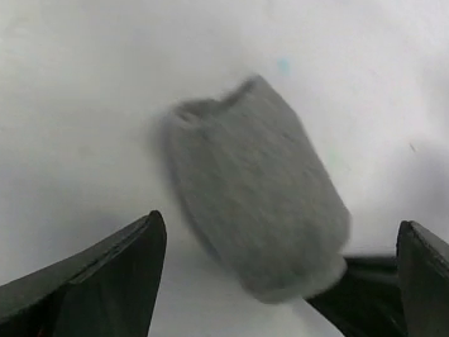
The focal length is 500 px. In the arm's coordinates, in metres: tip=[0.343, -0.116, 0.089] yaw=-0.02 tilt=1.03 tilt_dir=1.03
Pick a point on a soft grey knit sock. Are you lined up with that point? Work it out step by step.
Soft grey knit sock: pixel (256, 191)
Where the gripper would land if lowered straight down: (178, 206)
Error right in the image: about 0.016 m
Error up in the image: about 0.008 m
Image right, in the arm's axes = (cos(yaw), sin(yaw)) = (cos(-0.02), sin(-0.02)) = (1.000, -0.020)
Image up, in the arm's axes = (-sin(yaw), cos(yaw)) = (0.020, 1.000)
Move = error right * image right + error up * image up = 0.016 * (1.000, -0.020) + 0.008 * (0.020, 1.000) = (0.016, 0.008) m
New position = tip + move = (0.343, -0.116) + (0.016, 0.008) = (0.359, -0.108) m
Length of the move = sqrt(0.016^2 + 0.008^2) = 0.018 m
Lined up (within 0.02 m)? 0.018 < 0.02, so yes
